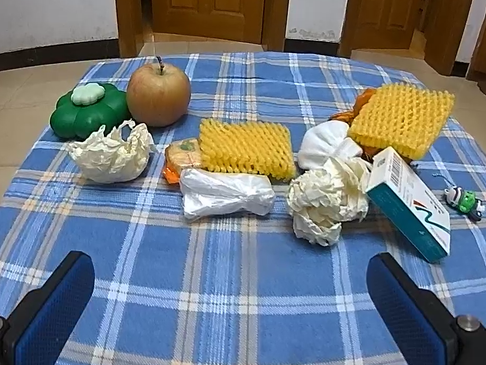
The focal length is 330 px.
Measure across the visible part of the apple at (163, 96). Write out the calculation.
True size ≈ 6.5 cm
Edge pixels: (129, 82), (188, 107)
Size in pixels = √((188 − 129)² + (107 − 82)²) = 64 px
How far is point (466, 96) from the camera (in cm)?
175.7
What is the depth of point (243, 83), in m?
0.42
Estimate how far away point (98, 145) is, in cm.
23.9
